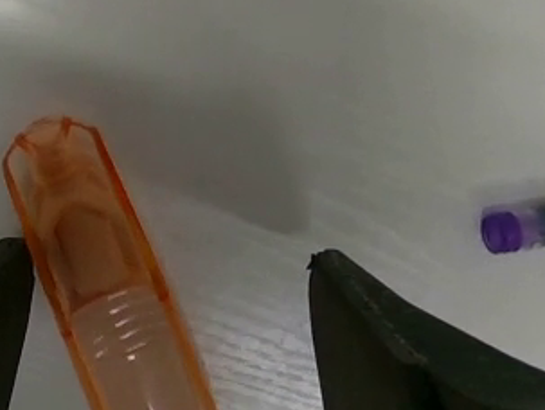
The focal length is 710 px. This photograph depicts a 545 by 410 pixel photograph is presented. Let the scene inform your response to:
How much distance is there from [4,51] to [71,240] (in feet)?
0.13

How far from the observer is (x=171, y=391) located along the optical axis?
150 mm

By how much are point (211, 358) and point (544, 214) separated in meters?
0.08

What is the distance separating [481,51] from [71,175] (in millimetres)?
89

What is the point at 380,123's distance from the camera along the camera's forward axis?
15.4 centimetres

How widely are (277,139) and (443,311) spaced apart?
63 mm

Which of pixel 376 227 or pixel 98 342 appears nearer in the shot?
pixel 98 342

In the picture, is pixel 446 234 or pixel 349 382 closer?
pixel 349 382

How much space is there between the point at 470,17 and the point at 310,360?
8.6cm

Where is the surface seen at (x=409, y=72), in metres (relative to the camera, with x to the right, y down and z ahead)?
(0.028, -0.028, 0.152)

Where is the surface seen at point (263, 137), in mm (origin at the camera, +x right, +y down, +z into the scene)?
(-2, -14, 149)

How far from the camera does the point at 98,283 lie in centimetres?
13.8

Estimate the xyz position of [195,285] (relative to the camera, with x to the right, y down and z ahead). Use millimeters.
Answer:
(-18, 18, 159)

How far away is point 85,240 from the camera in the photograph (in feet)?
0.45

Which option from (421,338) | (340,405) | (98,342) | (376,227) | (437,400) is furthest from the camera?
(376,227)

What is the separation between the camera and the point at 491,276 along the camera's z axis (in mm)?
177

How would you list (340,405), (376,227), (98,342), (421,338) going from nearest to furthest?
(421,338) < (340,405) < (98,342) < (376,227)

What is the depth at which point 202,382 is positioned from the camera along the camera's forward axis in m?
0.16

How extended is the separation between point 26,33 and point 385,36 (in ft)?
0.24

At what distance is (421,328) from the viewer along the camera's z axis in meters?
0.10

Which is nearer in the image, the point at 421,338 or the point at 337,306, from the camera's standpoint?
the point at 421,338

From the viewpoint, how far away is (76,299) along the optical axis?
139 mm

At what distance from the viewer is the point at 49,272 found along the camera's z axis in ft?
0.45
